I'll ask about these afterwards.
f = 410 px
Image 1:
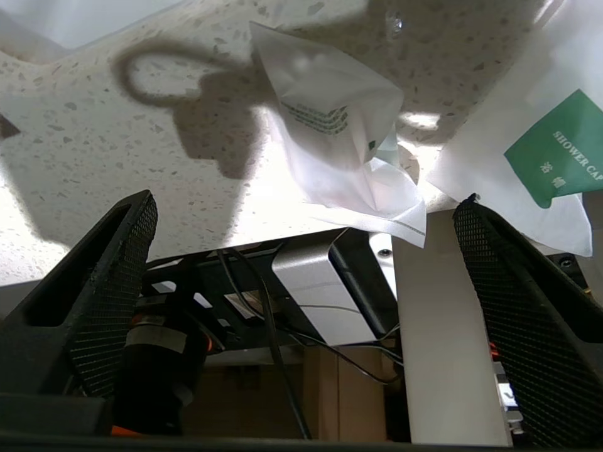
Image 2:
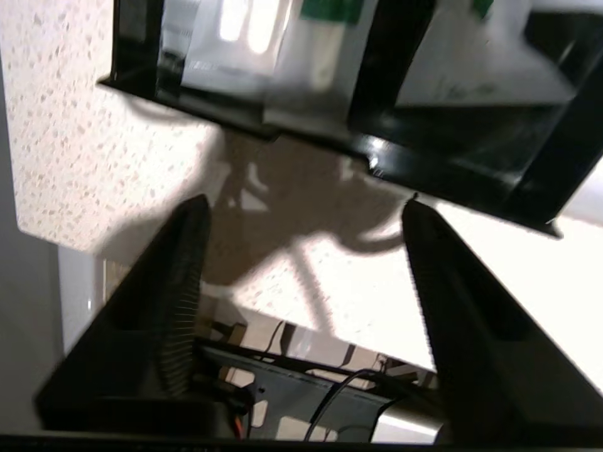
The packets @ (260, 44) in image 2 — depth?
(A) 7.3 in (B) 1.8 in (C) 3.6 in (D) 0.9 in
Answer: A
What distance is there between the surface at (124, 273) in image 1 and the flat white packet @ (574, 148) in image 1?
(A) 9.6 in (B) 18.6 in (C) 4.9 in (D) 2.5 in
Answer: C
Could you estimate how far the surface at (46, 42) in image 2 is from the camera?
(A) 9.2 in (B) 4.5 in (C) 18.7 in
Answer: A
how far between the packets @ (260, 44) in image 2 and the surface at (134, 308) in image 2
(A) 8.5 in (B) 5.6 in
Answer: B
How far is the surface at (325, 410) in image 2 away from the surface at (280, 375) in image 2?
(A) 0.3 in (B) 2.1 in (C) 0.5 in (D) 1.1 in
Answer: B
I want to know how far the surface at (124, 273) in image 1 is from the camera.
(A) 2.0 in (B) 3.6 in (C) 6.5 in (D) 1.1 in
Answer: B
